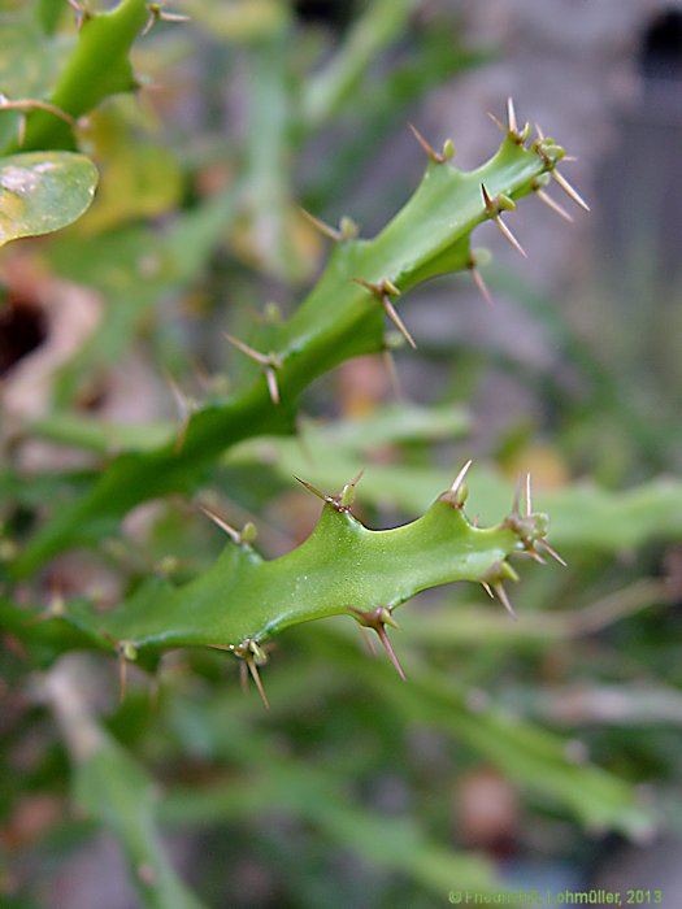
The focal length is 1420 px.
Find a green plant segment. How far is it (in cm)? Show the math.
Position in the image: (317, 333)
Edges: (17, 570), (551, 142)
Apparent size = sqrt((551 - 17)^2 + (570 - 142)^2) = 684 px
True size: about 10.4 cm
Depth = focal length * true size / apparent size = 1420 * 10.4 / 684 = 21.6 cm
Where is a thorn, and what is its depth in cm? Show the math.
Position in the image: (181, 412)
Edges: (170, 375), (181, 451)
Apparent size = sqrt((181 - 170)^2 + (451 - 375)^2) = 77 px
True size: about 1.3 cm
Depth = focal length * true size / apparent size = 1420 * 1.3 / 77 = 24.0 cm
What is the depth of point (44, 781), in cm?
31.6
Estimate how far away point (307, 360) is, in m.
0.218
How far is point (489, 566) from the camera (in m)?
0.183
